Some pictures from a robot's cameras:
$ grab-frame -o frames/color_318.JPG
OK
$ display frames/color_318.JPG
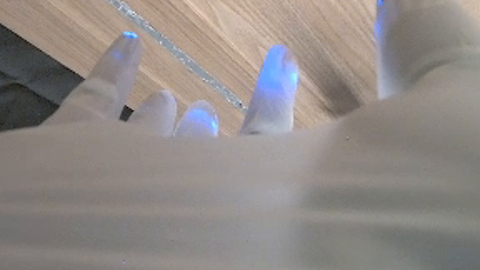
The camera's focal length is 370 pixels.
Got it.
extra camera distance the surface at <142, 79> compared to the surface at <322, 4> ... 0.232 metres.
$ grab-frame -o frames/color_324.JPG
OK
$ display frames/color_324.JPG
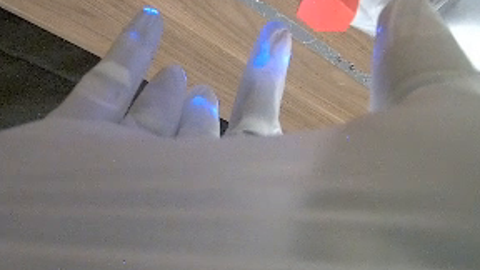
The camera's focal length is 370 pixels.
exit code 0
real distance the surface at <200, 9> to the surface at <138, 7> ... 0.079 metres.
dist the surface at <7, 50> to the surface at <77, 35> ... 0.093 metres.
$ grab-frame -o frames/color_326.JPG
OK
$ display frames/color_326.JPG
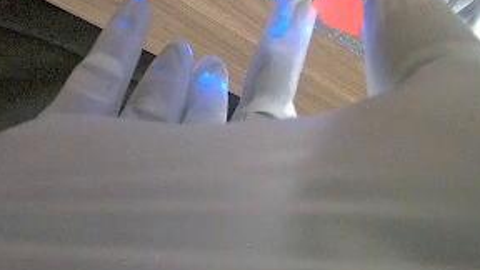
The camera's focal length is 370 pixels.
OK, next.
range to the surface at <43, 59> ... 0.504 metres.
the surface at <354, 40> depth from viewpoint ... 0.458 metres.
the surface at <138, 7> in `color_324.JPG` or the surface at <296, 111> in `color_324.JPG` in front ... The surface at <138, 7> in `color_324.JPG`.
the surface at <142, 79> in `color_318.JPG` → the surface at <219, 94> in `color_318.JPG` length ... 0.112 metres.
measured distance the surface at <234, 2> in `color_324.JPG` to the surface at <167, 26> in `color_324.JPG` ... 0.102 metres.
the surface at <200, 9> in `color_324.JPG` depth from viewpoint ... 0.429 metres.
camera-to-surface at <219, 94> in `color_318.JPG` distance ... 0.428 metres.
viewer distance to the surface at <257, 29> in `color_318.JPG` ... 0.284 metres.
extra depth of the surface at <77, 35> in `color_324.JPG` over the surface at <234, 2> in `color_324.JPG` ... 0.096 metres.
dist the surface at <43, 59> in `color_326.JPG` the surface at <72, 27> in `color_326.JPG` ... 0.062 metres.
